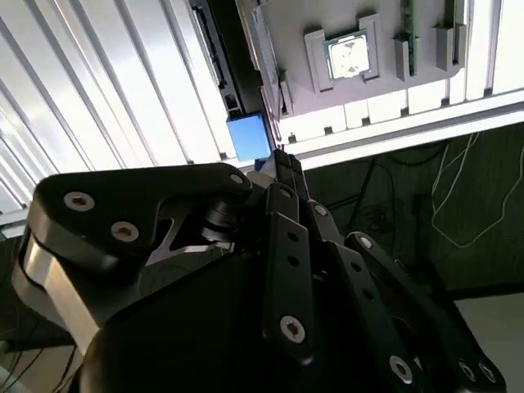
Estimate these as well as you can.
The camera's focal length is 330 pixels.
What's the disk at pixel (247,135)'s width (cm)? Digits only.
2.0
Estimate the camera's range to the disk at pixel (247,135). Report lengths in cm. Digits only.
18.6
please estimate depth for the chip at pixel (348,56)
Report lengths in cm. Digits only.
29.0
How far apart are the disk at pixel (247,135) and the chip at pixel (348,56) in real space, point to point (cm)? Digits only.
16.3
